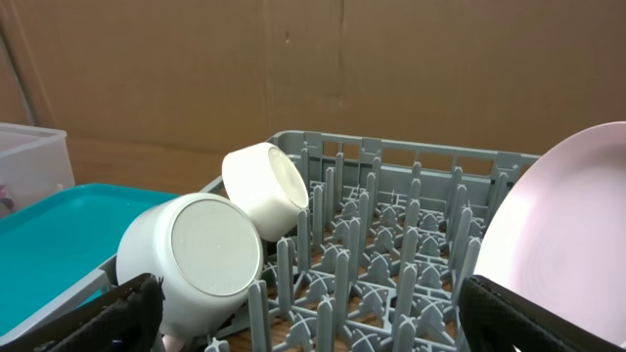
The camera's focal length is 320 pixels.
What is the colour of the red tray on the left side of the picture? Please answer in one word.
Turquoise.
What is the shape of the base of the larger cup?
The base of the larger cup is round.
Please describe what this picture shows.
The picture shows a grey dish rack holding two white cups and a pale pink plate, with a tray and a translucent container to the left and a brown panel behind.
how far ahead along the gripper direction is the plate at [557, 243]
Tell me briefly.
About 132mm along the axis.
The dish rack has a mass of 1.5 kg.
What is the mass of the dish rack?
The mass of the dish rack is 1.5 kg.
